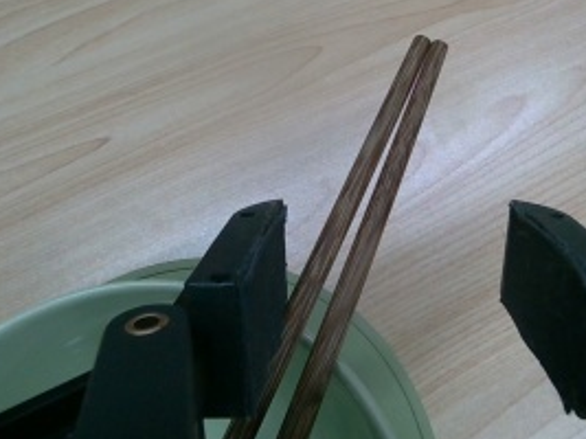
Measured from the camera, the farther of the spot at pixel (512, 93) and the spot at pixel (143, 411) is the spot at pixel (512, 93).
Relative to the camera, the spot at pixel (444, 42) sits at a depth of 8.0 in.
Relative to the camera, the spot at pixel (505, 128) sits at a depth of 7.4 in.
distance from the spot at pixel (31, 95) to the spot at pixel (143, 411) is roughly 7.8 in
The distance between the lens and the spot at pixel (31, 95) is 8.4 in.
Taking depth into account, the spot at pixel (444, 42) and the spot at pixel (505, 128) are 1.9 in apart.
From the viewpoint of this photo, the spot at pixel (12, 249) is 7.6 in away.
